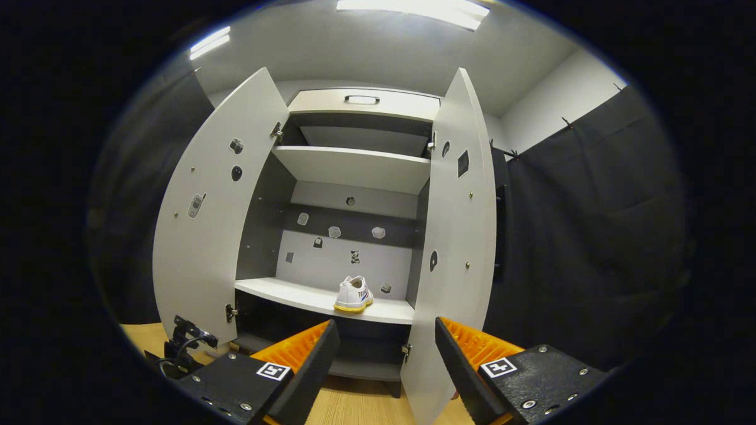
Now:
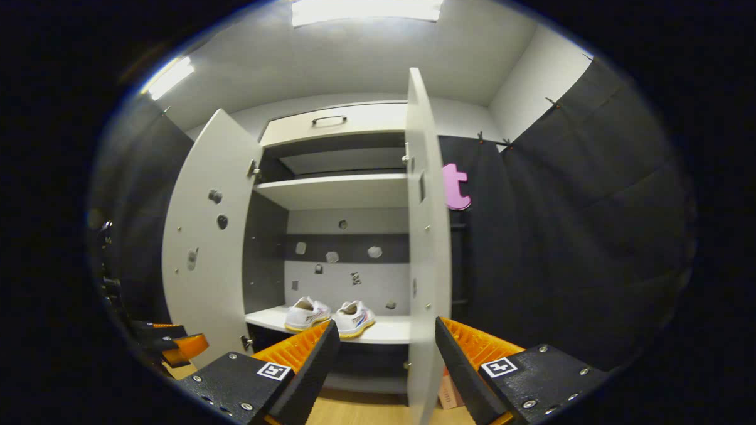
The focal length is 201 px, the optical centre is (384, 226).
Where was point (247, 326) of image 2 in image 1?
[235, 292]
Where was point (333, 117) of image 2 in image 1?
[366, 97]
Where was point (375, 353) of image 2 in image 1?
[362, 337]
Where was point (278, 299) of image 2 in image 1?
[269, 269]
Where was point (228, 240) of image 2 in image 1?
[237, 194]
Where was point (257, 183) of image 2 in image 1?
[276, 145]
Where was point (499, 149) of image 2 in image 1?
[506, 158]
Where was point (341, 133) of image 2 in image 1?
[372, 112]
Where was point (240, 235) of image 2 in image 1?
[250, 192]
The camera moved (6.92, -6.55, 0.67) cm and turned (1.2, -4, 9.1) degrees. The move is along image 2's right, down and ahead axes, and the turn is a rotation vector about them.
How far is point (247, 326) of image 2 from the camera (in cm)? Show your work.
Match in image 1: (235, 292)
Lens distortion: too large to triangulate
Estimated depth: about 44.3 cm
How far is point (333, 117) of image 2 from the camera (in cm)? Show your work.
Match in image 1: (366, 97)
Lens distortion: too large to triangulate
Estimated depth: about 55.5 cm
